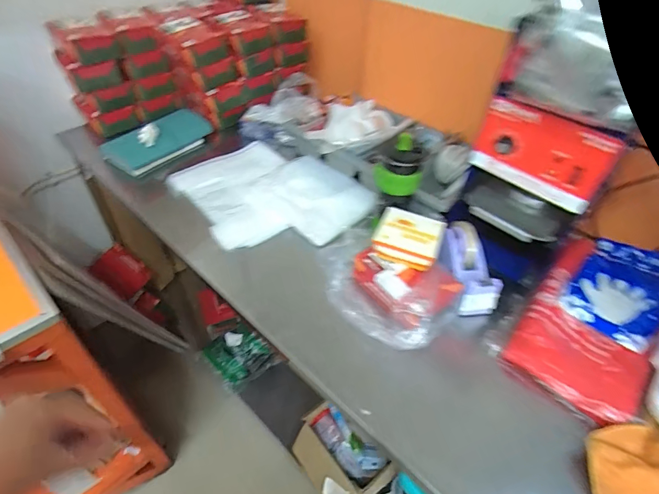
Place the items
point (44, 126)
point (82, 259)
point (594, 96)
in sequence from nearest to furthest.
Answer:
1. point (594, 96)
2. point (44, 126)
3. point (82, 259)

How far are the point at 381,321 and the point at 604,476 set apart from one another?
36.2 cm

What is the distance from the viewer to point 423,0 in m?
1.232

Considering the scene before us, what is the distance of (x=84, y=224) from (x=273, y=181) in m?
0.903

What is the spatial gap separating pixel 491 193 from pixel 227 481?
3.867 ft

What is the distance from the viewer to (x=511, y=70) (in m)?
0.568

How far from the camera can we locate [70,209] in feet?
4.493

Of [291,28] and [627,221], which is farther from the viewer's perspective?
[291,28]

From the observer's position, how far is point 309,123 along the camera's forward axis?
1.042 metres

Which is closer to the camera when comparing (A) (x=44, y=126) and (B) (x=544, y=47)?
(B) (x=544, y=47)

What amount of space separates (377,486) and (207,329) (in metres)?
0.844

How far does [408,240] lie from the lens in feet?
2.258

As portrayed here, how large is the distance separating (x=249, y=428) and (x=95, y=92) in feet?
3.769

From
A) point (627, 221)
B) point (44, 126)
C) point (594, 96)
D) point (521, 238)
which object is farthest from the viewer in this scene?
point (44, 126)

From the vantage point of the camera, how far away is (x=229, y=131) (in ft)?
3.801

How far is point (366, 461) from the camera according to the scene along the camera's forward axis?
1.036 m

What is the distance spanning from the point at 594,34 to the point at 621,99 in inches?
3.31

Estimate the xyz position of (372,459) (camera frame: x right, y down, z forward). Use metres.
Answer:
(0.118, 0.582, 1.056)

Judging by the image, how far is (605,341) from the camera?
26.29 inches

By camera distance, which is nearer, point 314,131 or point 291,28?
point 314,131

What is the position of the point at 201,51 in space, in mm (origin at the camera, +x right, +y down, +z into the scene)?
(-346, -528, 1043)

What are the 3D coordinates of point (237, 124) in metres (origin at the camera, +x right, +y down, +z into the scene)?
(-0.281, -0.373, 1.172)

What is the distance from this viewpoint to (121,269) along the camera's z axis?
142.7 centimetres
